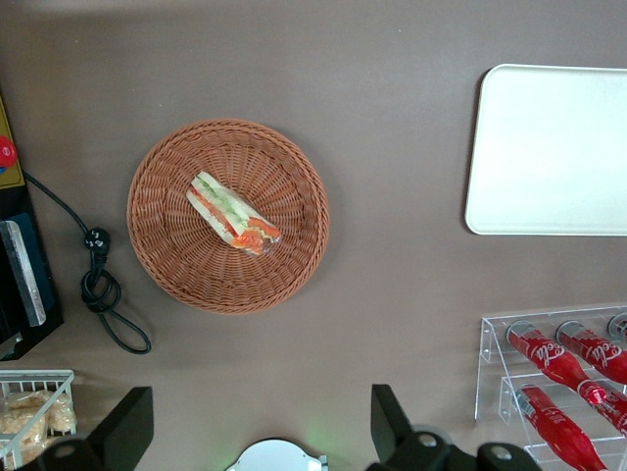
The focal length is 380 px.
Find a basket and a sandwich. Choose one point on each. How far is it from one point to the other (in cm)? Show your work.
Basket: pixel (166, 250), depth ≈ 58.6 cm
Sandwich: pixel (233, 211), depth ≈ 54.4 cm
Offset in the image plane ≈ 12.7 cm
Depth offset = 58.6 − 54.4 = 4.2 cm
Total distance = √(offset in the image plane² + depth offset²) = √(12.7² + 4.2²) = 13.4 cm
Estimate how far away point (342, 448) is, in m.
0.718
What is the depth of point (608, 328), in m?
0.687
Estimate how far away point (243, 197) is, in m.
0.587
